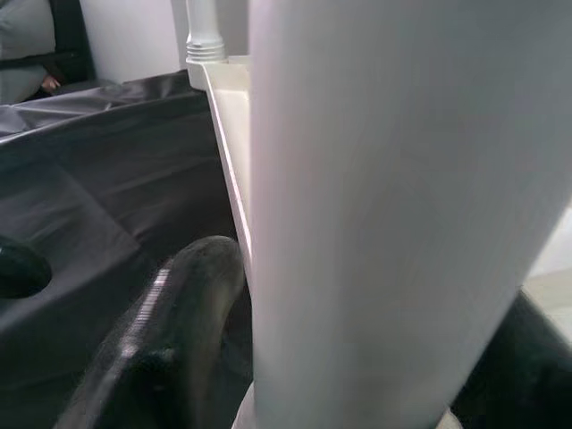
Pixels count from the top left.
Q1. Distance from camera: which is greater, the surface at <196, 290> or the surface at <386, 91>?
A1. The surface at <196, 290>

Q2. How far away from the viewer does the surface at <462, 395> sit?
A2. Approximately 6.3 cm

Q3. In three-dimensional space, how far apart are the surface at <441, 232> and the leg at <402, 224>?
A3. Approximately 0.5 cm

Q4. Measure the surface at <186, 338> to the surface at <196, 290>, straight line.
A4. Approximately 1.0 cm

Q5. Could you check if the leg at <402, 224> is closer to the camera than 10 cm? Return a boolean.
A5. True

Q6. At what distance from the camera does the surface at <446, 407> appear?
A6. Approximately 6.4 cm

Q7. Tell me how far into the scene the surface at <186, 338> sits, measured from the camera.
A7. Approximately 6.0 cm

